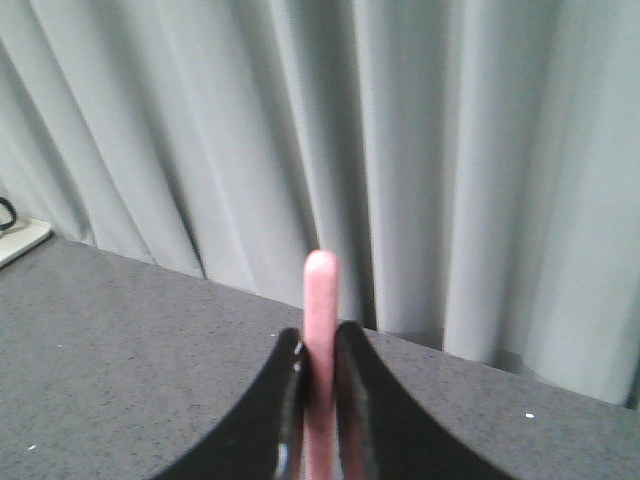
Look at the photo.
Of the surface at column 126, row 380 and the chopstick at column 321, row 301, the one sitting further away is the surface at column 126, row 380.
